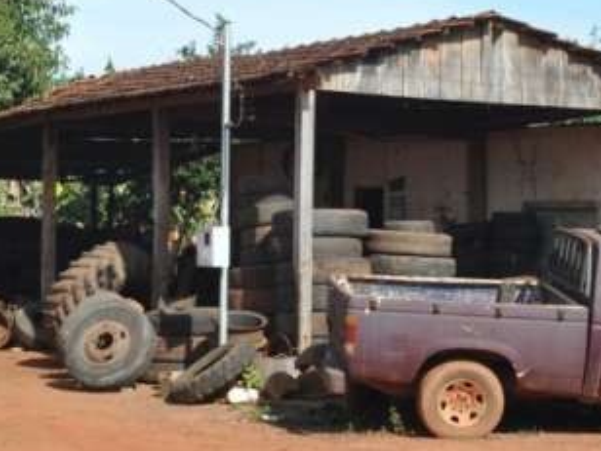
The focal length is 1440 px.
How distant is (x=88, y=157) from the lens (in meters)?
27.7

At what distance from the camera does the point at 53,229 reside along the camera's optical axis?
2347cm

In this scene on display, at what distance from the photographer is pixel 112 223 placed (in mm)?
31897

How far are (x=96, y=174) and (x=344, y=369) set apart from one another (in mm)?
17924

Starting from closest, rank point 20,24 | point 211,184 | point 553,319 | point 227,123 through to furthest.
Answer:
point 553,319 < point 227,123 < point 20,24 < point 211,184

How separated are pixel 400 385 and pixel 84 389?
16.8 ft

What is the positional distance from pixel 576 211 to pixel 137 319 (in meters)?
6.72

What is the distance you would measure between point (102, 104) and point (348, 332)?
30.1ft

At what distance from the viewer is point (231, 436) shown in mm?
12993

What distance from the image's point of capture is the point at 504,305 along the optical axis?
41.5ft

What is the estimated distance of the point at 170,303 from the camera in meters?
19.3

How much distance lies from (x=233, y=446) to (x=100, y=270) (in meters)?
7.76

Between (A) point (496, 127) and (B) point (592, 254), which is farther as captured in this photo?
(A) point (496, 127)

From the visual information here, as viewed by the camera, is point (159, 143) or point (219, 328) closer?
point (219, 328)

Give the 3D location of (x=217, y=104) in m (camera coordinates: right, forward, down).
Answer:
(-1.12, 19.43, -1.64)

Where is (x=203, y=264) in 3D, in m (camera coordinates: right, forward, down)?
(-1.09, 16.17, 0.44)

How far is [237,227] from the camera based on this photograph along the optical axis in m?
19.0

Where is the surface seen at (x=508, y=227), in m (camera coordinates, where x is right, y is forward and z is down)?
(2.82, 19.53, 0.03)

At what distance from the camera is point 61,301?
19094mm

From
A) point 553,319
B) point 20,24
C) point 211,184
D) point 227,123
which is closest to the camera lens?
point 553,319

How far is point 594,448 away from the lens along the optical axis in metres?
12.5

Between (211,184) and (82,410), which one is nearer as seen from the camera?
(82,410)

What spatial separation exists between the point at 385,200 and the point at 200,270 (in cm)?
471
